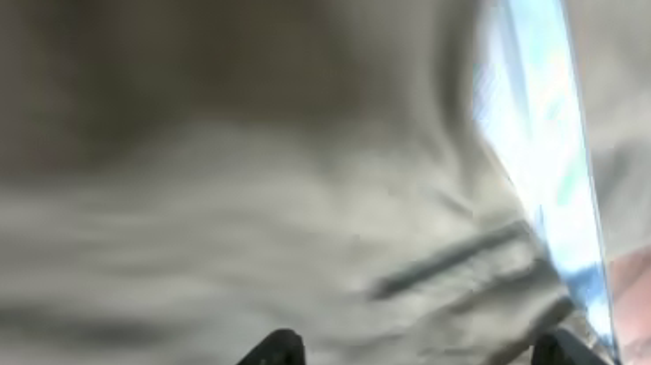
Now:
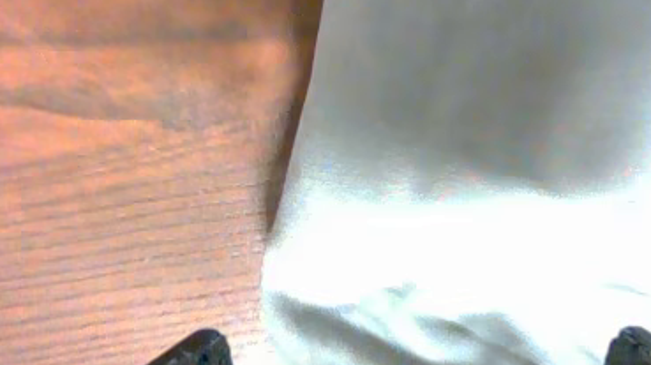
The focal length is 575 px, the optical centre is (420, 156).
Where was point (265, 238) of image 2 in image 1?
out of view
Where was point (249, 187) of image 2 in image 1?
out of view
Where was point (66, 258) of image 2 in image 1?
out of view
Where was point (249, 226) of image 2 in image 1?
out of view
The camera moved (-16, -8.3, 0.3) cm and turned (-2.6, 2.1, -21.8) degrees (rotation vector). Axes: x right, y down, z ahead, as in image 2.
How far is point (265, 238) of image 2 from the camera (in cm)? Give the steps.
Same point in image 1: out of view, so can't triangulate
Estimated depth ~ 15.7 cm
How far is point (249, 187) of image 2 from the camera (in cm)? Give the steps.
Same point in image 1: out of view, so can't triangulate
Estimated depth ~ 15.3 cm
